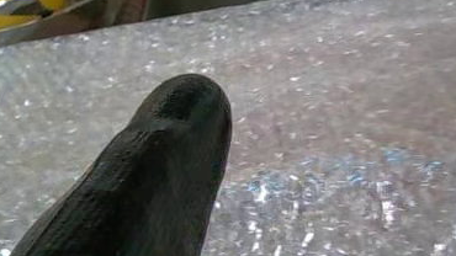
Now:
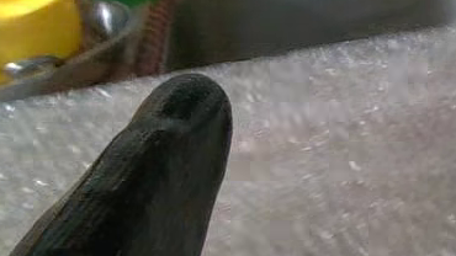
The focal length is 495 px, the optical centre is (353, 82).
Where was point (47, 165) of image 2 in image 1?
[35, 92]
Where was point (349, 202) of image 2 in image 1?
[288, 105]
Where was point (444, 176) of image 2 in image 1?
[370, 85]
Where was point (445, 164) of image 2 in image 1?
[373, 76]
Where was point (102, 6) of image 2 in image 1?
out of view
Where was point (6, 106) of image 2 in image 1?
out of view
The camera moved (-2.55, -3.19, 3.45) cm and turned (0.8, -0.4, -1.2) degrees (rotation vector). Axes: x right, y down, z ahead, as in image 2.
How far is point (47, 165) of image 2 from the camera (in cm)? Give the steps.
Match in image 1: (35, 92)
Lens distortion: small
Corrected for the turn = (35, 92) rotated by (-0.8, 0.4, 1.2) degrees = (40, 92)
Parallax in y = 92 - 165 = -73 px
Pixels from centre = 92 - 82 = 10 px
Depth = (focal length * move down - pixels from centre * move ahead) / parallax = (495 * (-3.19) - 10 * 3.45) / (-73) = (-1579.05 - 34.5) / (-73) = -1613.55 / (-73) = 22.1 cm
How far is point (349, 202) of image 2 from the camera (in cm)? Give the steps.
Match in image 1: (288, 105)
Lens distortion: small
Corrected for the turn = (288, 105) rotated by (-0.8, 0.4, 1.2) degrees = (291, 111)
Parallax in y = 111 - 202 = -91 px
Pixels from centre = 111 - 82 = 29 px
Depth = (focal length * move down - pixels from centre * move ahead) / parallax = (495 * (-3.19) - 29 * 3.45) / (-91) = (-1579.05 - 100.05) / (-91) = -1679.1 / (-91) = 18.5 cm
